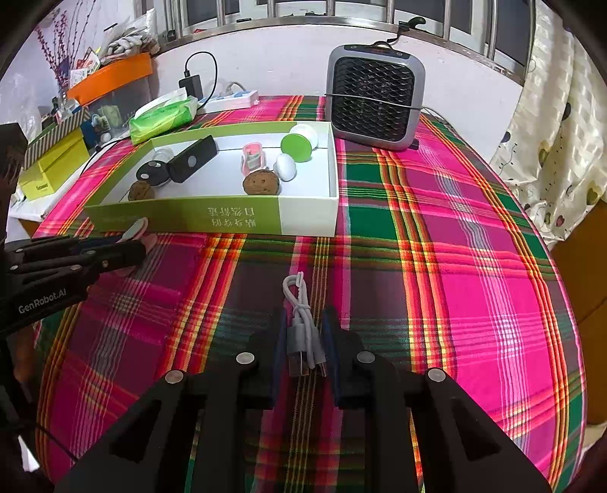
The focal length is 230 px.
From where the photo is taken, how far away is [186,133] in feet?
0.784

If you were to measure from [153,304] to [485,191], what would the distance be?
36.1 cm

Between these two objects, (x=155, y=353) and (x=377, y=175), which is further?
(x=377, y=175)

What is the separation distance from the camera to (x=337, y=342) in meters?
0.088

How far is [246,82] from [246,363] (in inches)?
25.20

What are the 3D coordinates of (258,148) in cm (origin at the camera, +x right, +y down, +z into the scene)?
(-4.5, -11.1, 22.4)

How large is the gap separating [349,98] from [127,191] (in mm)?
286

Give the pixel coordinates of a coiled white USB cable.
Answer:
[302, 322]

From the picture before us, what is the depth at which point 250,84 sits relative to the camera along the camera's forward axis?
0.477 m

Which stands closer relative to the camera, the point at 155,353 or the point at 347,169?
the point at 155,353

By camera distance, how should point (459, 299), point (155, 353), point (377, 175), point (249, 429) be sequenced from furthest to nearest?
point (377, 175), point (459, 299), point (155, 353), point (249, 429)

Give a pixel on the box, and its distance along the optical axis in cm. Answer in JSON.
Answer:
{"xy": [243, 220], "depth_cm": 15.7}

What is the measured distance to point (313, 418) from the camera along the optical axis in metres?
0.094

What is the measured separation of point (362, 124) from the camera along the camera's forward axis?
0.242 meters

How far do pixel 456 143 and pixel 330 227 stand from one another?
0.360 m

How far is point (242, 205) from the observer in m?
0.146

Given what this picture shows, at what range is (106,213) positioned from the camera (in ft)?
0.505

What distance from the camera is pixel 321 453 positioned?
81 millimetres

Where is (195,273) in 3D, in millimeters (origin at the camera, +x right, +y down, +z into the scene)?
(-73, 13, 149)
